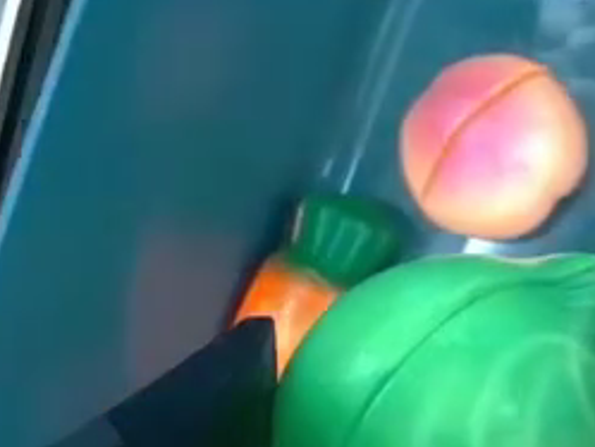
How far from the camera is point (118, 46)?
0.574 ft

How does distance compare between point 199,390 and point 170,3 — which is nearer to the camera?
point 199,390

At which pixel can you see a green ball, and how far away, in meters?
(464,441), 0.093 meters

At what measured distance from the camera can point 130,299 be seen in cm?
20.9

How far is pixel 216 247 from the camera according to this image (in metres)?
0.233

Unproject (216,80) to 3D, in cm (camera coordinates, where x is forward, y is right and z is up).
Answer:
(20.5, -2.1, 3.7)

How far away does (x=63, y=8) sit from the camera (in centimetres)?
31.7

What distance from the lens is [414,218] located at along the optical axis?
254 millimetres

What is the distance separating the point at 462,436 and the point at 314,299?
0.143 m

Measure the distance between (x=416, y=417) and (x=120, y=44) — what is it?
0.382 feet

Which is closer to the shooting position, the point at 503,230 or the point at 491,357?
the point at 491,357

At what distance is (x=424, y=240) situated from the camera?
0.252m

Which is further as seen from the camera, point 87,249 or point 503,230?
point 503,230

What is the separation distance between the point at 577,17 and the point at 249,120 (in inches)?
4.35

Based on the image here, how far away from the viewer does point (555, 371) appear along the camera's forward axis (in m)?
0.096

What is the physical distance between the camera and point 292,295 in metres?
0.238

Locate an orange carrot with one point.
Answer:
(290, 292)

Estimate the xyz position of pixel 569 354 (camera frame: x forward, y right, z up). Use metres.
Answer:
(0.097, 0.035, -0.017)

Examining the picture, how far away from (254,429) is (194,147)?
127mm
